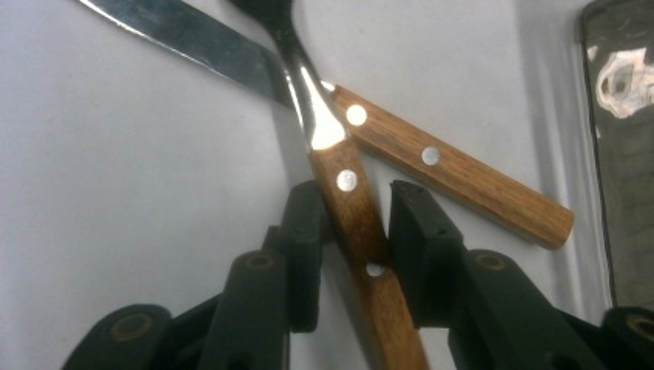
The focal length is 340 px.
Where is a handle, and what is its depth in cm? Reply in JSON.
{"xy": [432, 161], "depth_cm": 10.8}
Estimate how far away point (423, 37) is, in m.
0.119
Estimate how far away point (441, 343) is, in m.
0.114
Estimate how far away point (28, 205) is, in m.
0.096
